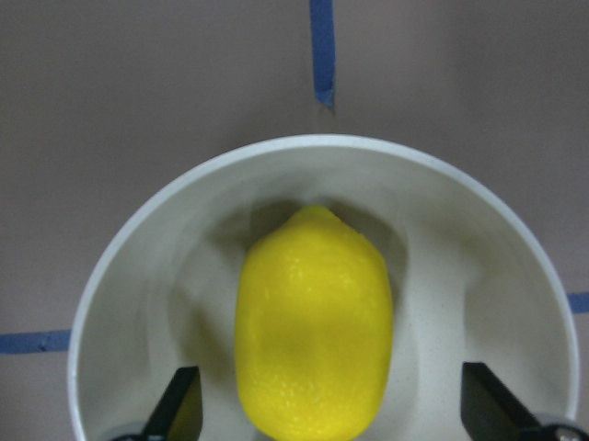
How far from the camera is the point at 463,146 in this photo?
0.187 meters

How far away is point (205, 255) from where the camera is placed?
18.7 centimetres

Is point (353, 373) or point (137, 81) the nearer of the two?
point (353, 373)

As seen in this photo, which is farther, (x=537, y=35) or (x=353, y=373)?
(x=537, y=35)

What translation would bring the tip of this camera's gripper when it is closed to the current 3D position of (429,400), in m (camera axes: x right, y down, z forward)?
(0.051, 0.027, 0.041)

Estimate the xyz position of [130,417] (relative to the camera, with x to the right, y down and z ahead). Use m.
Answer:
(-0.060, 0.072, 0.155)

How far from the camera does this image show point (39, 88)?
0.186m

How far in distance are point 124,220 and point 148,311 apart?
4.7 cm

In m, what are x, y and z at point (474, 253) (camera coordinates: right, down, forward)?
(0.080, 0.015, 0.192)

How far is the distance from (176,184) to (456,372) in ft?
0.507

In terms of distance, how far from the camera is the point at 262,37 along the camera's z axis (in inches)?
7.18

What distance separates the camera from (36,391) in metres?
0.202

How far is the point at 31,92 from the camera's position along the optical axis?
0.609 ft

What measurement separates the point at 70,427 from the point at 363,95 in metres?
0.207

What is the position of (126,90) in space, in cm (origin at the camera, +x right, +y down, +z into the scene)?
(-7.4, -5.6, 18.5)

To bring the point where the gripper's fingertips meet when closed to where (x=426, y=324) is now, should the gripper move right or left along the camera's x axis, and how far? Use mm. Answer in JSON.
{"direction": "right", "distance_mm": 48}

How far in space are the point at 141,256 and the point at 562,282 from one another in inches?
7.19

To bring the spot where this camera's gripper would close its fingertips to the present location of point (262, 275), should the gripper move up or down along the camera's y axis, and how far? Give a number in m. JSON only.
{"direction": "up", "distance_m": 0.038}

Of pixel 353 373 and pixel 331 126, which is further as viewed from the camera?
pixel 331 126

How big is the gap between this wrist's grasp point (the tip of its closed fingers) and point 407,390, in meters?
0.061

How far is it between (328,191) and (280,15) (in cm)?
7.8

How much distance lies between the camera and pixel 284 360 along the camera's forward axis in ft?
0.491

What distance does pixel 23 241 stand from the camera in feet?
0.635

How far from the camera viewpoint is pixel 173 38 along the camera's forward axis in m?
0.183
